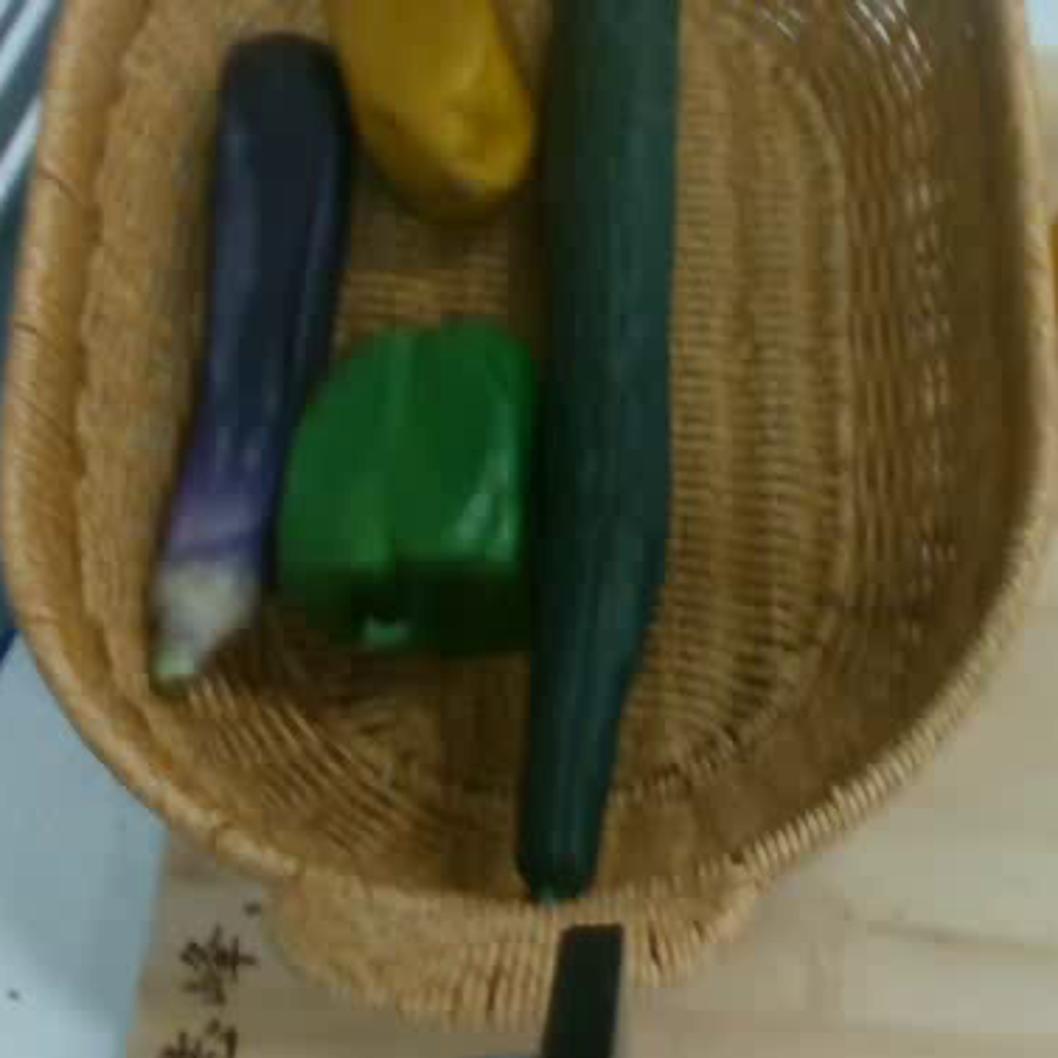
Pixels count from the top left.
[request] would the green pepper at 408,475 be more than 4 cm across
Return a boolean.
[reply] true
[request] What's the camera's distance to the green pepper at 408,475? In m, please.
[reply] 0.431 m
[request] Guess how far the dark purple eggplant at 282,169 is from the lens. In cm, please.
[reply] 48.1 cm
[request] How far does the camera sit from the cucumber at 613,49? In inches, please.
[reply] 19.0 in
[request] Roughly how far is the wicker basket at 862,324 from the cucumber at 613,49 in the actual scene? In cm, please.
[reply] 10.5 cm
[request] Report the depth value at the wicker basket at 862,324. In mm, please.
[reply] 499 mm
